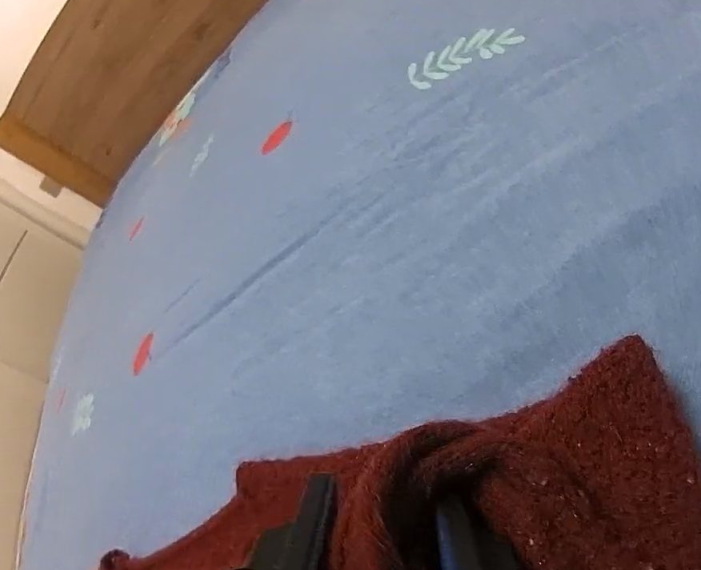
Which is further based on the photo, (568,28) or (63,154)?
(63,154)

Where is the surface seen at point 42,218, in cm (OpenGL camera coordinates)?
(-119.8, 29.9, -165.3)

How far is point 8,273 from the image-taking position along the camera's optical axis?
1.424m

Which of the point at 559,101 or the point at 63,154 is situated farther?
the point at 63,154

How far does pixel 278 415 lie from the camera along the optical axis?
0.837 feet

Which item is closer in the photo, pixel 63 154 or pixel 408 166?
pixel 408 166

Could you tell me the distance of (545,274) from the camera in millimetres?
182

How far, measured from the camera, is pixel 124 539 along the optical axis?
325 mm

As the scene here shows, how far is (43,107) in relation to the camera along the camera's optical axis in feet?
4.452

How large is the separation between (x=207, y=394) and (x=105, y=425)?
233 millimetres

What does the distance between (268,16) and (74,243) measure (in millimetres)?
1183

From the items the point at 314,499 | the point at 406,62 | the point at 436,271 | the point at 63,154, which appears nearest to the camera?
the point at 314,499

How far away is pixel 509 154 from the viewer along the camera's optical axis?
0.769 ft

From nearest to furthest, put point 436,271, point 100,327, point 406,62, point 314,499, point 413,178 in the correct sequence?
point 314,499 → point 436,271 → point 413,178 → point 406,62 → point 100,327

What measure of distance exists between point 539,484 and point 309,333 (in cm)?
18.4

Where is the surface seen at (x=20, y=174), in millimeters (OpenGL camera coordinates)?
(-1250, 461, -1551)

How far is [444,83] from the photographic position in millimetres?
317

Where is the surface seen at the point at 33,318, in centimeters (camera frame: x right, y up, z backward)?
(-105.4, -7.1, -140.0)

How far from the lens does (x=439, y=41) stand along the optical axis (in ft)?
1.192

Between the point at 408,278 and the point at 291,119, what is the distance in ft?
1.061

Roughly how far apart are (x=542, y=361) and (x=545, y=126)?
0.421 feet

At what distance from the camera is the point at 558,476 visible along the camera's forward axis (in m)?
0.105

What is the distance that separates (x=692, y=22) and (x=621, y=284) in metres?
0.168
